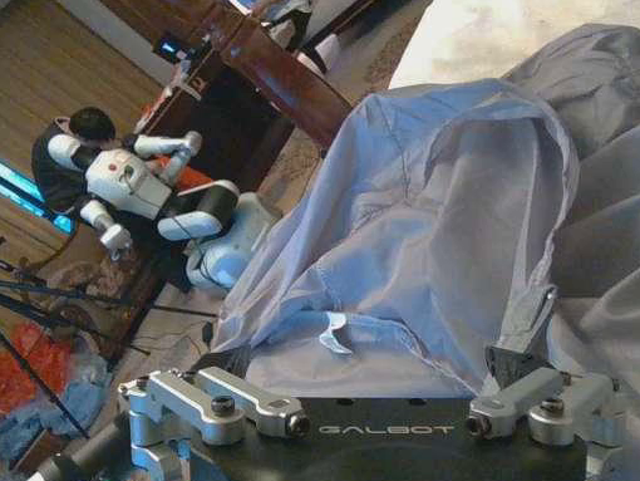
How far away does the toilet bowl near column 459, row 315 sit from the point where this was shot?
I don't see any toilet bowl in this image.
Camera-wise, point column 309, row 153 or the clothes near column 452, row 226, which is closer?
the clothes near column 452, row 226
